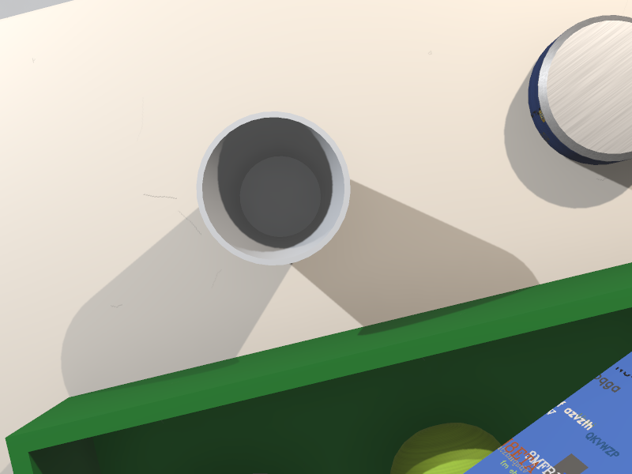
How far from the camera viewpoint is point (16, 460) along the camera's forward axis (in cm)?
46.8

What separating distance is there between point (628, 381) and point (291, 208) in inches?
8.68

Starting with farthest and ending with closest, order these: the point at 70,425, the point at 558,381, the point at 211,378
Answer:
the point at 558,381 > the point at 211,378 > the point at 70,425

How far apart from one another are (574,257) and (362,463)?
181mm

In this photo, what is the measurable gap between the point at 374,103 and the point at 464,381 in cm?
17.8

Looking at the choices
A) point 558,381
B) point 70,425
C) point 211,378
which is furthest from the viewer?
point 558,381

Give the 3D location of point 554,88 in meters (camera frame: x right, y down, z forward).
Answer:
(0.138, -0.085, 0.553)

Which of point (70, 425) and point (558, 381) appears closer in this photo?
point (70, 425)

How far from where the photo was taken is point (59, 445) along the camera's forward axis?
51.8 cm

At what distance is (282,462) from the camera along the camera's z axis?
58.5 cm

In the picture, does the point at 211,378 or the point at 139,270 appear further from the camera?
the point at 139,270

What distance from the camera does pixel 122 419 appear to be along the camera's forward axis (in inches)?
18.43

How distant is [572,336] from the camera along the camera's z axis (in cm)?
58.5

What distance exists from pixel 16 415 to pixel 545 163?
358 mm

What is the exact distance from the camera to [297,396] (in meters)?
0.585

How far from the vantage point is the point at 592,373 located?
58.5 centimetres

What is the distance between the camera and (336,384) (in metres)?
0.585

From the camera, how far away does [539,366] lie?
0.585m

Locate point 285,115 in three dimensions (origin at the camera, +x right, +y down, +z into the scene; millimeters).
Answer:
(-16, -62, 491)

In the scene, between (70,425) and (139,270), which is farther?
(139,270)

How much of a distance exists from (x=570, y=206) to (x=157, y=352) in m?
0.268

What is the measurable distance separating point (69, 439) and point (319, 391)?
0.169 meters

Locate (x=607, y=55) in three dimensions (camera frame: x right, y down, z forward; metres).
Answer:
(0.168, -0.104, 0.553)
